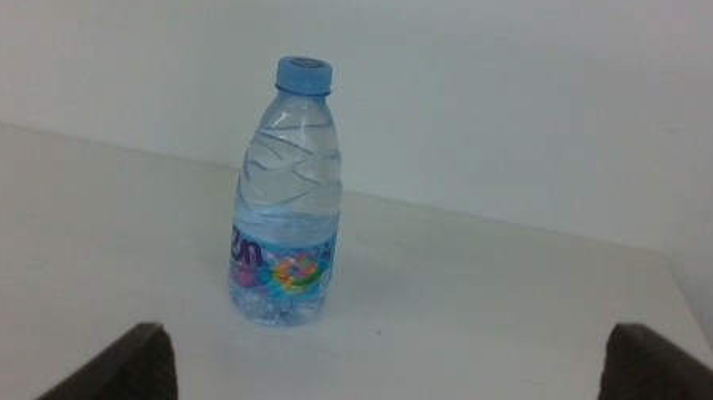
Where is the blue cap at (304, 73) left-right relative to the gripper fingers, and how far? left: 37 mm
What is the projected distance from the fingertips to the blue cap at (304, 73) along the approach direction? 302 mm
